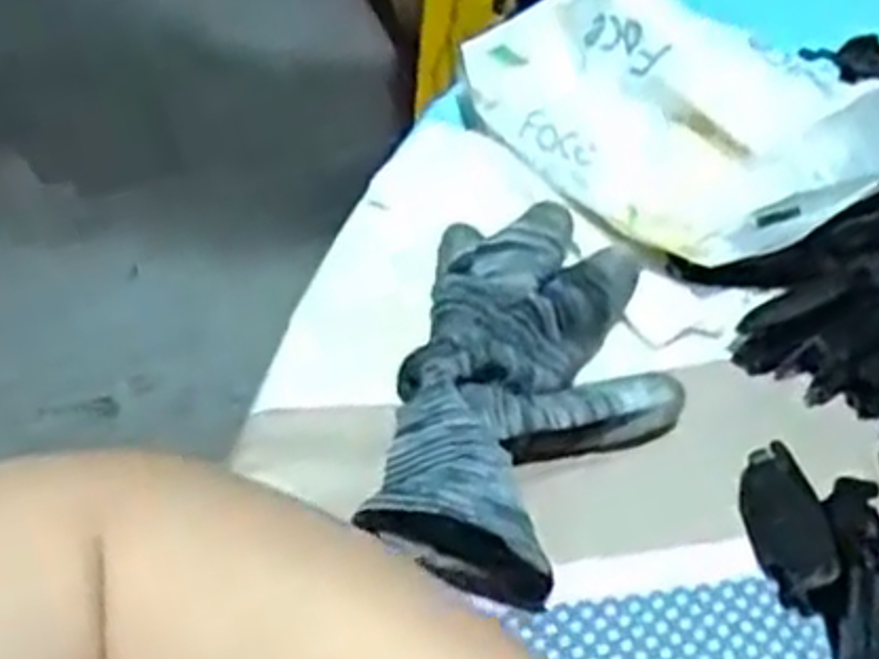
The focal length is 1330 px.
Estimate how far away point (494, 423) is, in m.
0.374
